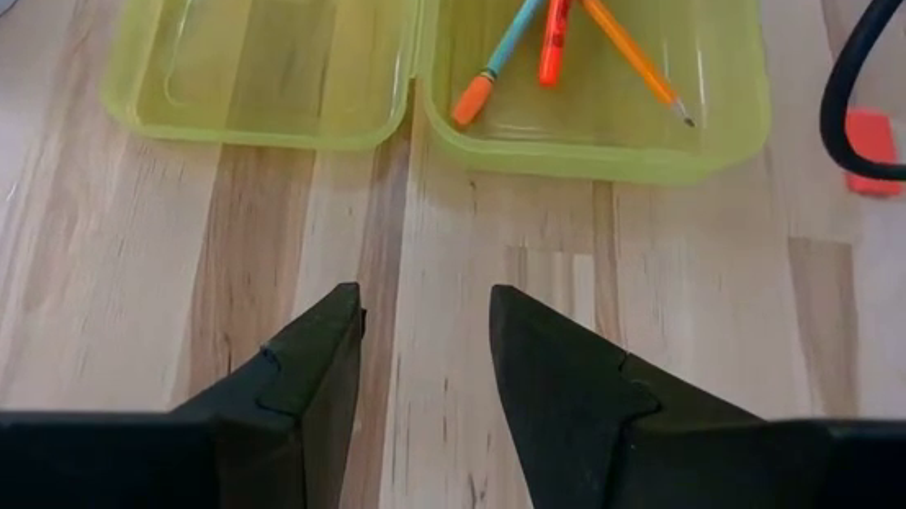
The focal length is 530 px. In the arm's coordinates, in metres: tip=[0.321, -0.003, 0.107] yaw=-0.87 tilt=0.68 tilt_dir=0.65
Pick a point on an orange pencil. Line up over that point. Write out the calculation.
Orange pencil: at (615, 38)
Where the gripper would land: (400, 357)
Gap right in the image ≈ 0.107 m
Gap up in the image ≈ 0.150 m
Image right, in the arm's axes = (cos(yaw), sin(yaw)) = (cos(-0.87), sin(-0.87)) = (0.645, -0.764)
Image up, in the arm's axes = (-sin(yaw), cos(yaw)) = (0.764, 0.645)
Move = gap right × image right + gap up × image up = 0.107 × (0.645, -0.764) + 0.150 × (0.764, 0.645) = (0.184, 0.015) m
Goal = tip + move = (0.321, -0.003) + (0.184, 0.015) = (0.505, 0.012) m
Distance to move = √(0.184² + 0.015²) = 0.185 m
Lined up before the move (within 0.02 m)? 0.185 ≥ 0.02, so no
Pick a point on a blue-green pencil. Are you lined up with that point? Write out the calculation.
Blue-green pencil: at (501, 58)
Where the gripper would land: (400, 357)
Gap right in the image ≈ 0.050 m
Gap up in the image ≈ 0.140 m
Image right, in the arm's axes = (cos(yaw), sin(yaw)) = (cos(-0.87), sin(-0.87)) = (0.645, -0.764)
Image up, in the arm's axes = (-sin(yaw), cos(yaw)) = (0.764, 0.645)
Move = gap right × image right + gap up × image up = 0.050 × (0.645, -0.764) + 0.140 × (0.764, 0.645) = (0.139, 0.052) m
Goal = tip + move = (0.321, -0.003) + (0.139, 0.052) = (0.460, 0.049) m
Distance to move = √(0.139² + 0.052²) = 0.148 m
Lined up (within 0.02 m)? 0.148 ≥ 0.02, so no
